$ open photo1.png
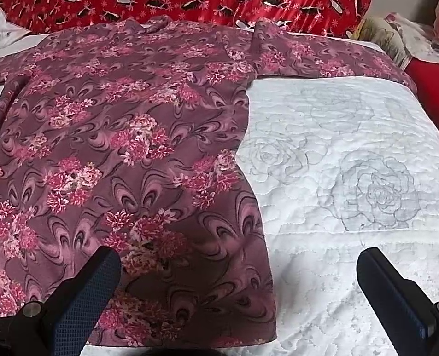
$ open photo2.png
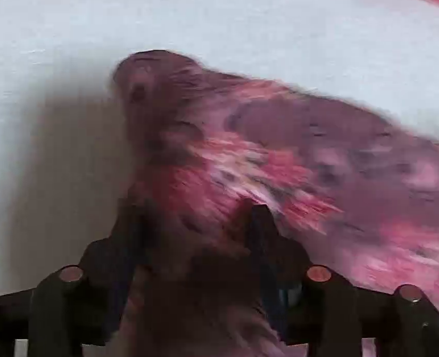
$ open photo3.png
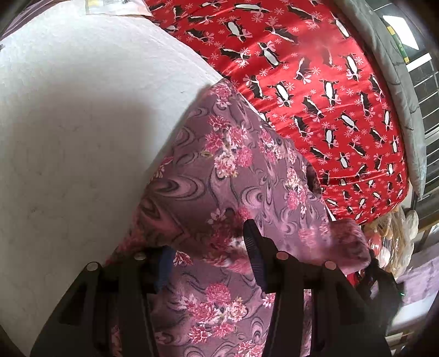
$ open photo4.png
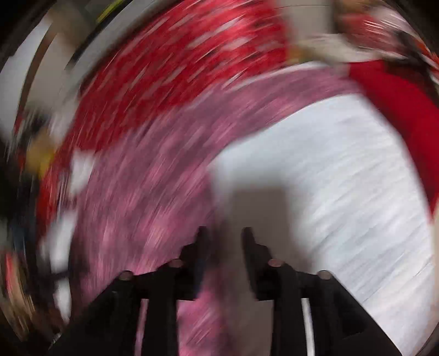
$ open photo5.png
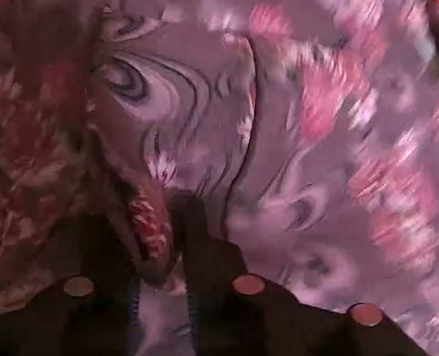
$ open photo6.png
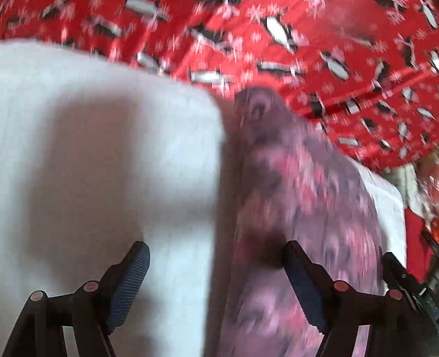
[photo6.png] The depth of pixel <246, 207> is 5.4 inches.
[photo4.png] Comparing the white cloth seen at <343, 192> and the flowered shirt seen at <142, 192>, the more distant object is the flowered shirt.
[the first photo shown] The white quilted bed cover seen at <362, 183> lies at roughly 9.9 inches from the camera.
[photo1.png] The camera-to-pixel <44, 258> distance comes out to 7.9 inches.
